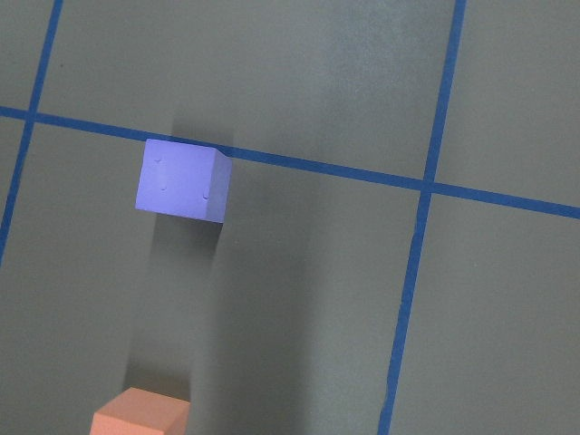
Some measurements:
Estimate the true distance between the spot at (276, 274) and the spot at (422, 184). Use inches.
Straight line: 6.3in.

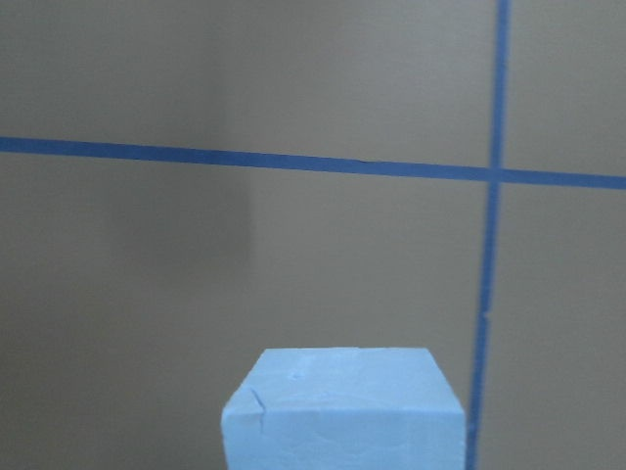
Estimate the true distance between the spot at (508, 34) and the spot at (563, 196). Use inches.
Straight line: 4.9in.

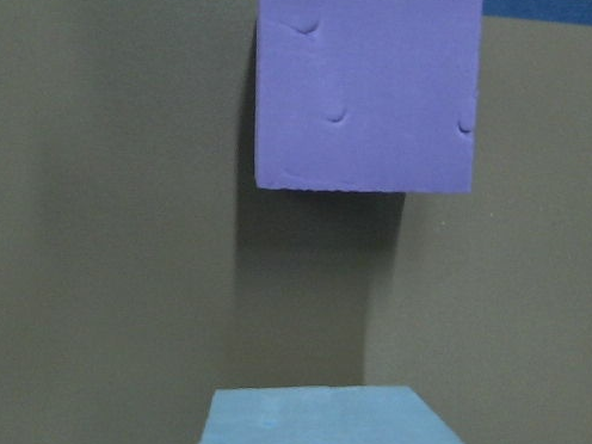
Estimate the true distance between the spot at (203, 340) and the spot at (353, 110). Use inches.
Straight line: 4.5in.

